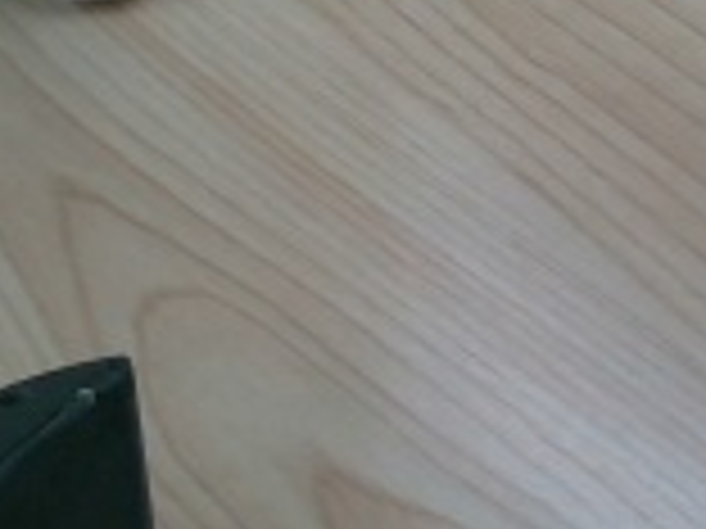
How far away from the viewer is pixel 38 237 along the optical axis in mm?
174

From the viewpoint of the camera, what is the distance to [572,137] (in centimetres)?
16.4

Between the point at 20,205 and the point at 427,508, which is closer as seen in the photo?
the point at 427,508

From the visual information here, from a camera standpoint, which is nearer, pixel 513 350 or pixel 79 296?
pixel 513 350

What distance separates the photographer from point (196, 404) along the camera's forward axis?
0.150 meters

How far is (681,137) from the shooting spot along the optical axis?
15.9 cm

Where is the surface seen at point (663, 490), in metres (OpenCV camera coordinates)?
(0.042, 0.031, 0.127)

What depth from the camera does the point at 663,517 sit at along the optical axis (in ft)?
0.410

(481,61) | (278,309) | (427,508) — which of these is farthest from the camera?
(481,61)

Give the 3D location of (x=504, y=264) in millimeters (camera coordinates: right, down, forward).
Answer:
(24, 0, 152)

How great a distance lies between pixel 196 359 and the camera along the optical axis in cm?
15.4

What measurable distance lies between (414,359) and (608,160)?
0.047m

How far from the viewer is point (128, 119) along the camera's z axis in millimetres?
185

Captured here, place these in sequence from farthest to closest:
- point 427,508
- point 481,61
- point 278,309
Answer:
point 481,61 → point 278,309 → point 427,508

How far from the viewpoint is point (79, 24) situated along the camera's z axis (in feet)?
0.663

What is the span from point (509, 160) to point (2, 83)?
0.313ft

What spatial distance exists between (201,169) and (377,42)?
0.130ft

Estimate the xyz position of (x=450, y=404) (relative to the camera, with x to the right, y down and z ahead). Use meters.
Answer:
(0.014, 0.020, 0.141)

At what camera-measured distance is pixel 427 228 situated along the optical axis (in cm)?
15.9

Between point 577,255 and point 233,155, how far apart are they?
6.2 centimetres

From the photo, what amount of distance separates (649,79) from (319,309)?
0.070 m

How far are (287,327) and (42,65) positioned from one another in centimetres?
7.8

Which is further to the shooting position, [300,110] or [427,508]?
[300,110]
